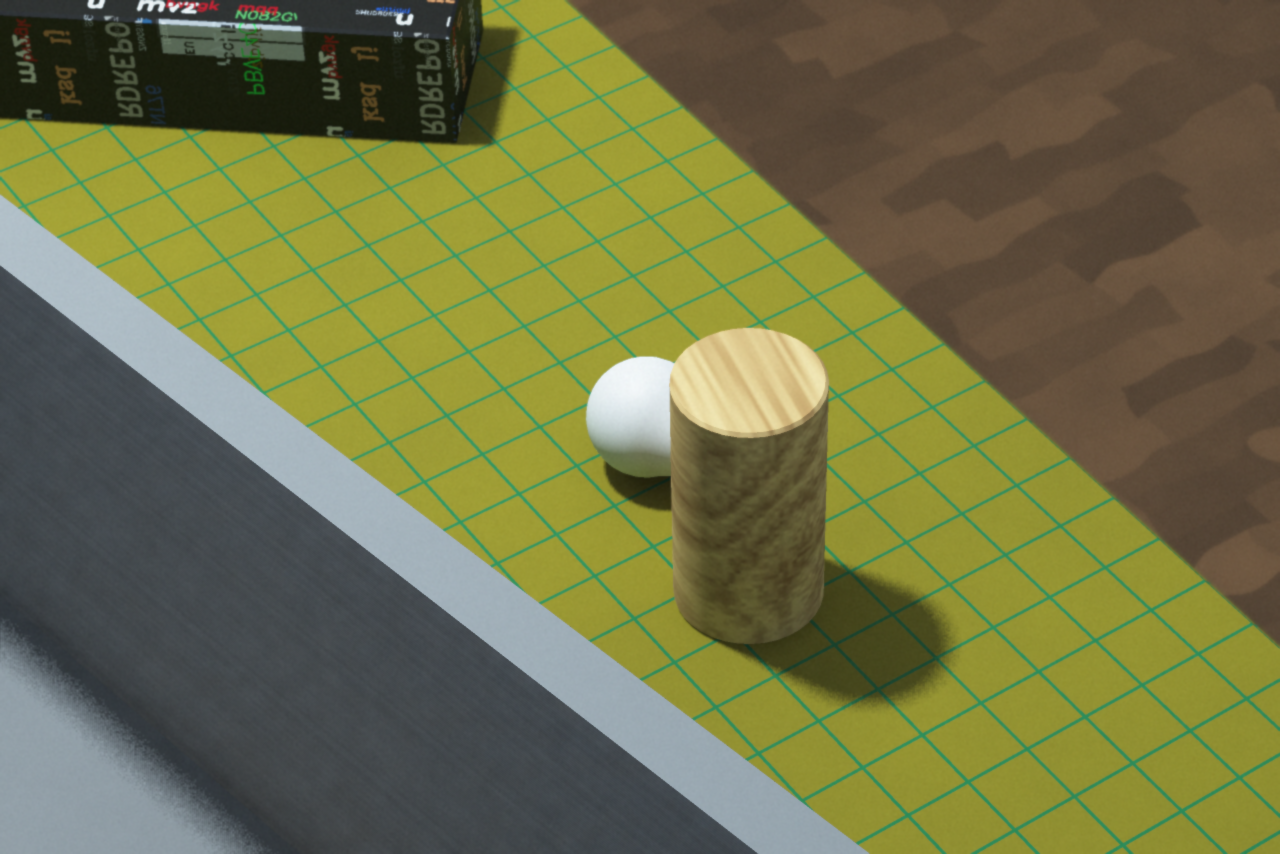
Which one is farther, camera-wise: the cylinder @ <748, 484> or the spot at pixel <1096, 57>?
the spot at pixel <1096, 57>
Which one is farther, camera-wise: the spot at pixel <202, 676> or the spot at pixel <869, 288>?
the spot at pixel <869, 288>
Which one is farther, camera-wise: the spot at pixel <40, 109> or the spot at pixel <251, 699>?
the spot at pixel <40, 109>
